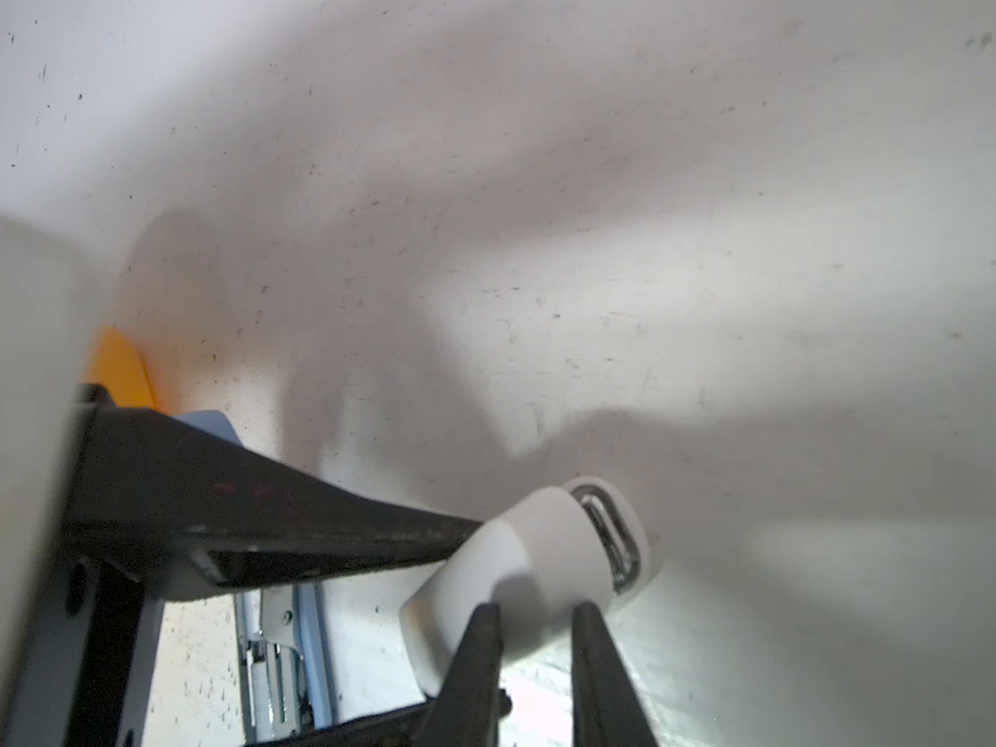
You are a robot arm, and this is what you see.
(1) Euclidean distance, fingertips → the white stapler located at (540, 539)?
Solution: 1.5 cm
